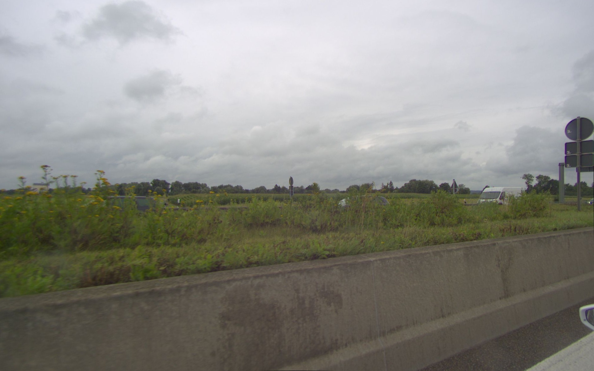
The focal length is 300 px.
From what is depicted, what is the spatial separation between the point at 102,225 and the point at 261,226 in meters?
1.88

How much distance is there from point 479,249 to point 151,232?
12.3 feet

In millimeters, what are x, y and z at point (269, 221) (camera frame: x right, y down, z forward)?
(-433, 479, 4502)

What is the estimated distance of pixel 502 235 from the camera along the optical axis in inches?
152

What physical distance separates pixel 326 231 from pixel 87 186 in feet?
9.96

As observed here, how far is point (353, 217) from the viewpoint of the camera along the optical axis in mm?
5001

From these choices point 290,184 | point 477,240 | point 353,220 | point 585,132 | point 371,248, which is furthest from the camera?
point 290,184

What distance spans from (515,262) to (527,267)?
0.31 meters

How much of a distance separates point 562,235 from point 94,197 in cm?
614

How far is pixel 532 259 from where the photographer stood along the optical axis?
3.89 meters

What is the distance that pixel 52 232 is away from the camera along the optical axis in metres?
3.15

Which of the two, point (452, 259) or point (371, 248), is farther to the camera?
point (452, 259)

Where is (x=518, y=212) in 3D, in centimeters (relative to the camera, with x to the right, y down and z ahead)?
(518, 56, 719)

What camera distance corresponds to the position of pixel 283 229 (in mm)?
4121

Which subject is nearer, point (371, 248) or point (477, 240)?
point (371, 248)

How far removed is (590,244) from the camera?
4849 millimetres

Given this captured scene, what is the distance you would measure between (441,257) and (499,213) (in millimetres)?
5387

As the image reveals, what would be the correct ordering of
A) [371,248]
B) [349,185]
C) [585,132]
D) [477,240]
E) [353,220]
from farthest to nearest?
1. [585,132]
2. [349,185]
3. [353,220]
4. [477,240]
5. [371,248]

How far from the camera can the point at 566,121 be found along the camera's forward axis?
34.2 ft

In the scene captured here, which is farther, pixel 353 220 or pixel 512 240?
pixel 353 220

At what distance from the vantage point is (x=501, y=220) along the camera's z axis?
18.4ft

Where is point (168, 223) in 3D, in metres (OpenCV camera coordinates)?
(-1.62, 0.43, 3.77)

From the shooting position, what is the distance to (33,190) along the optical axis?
353 cm
